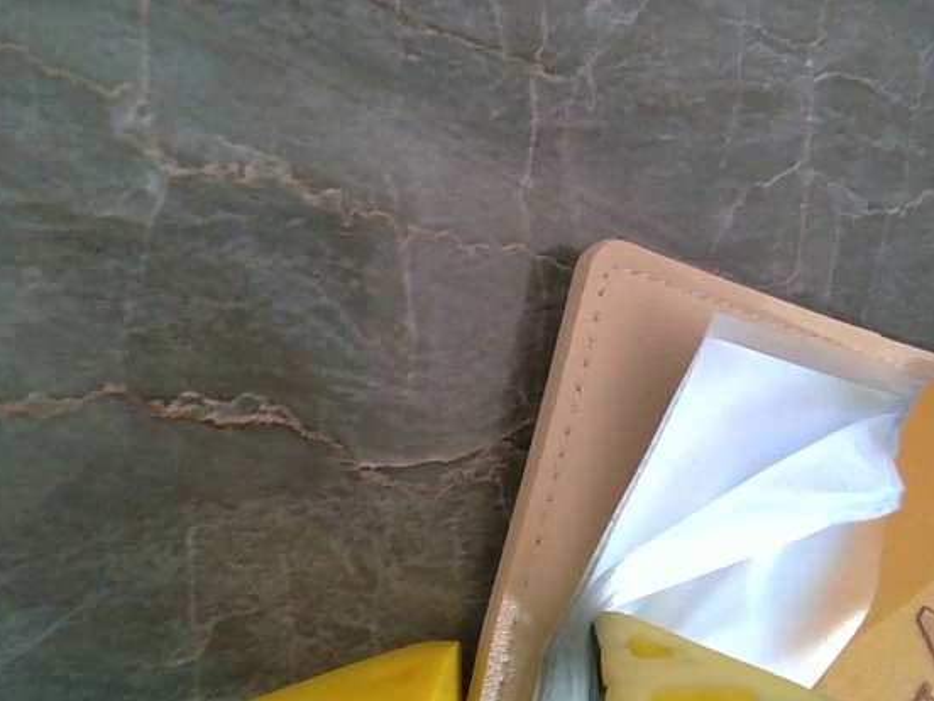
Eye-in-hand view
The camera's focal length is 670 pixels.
Query: How does the arm need to move the fingertips, in the gripper frame, to reach the tan cover at (581, 422)? I need it in cm.
Result: 0.7 centimetres right; 3.0 centimetres up; 1.3 centimetres forward
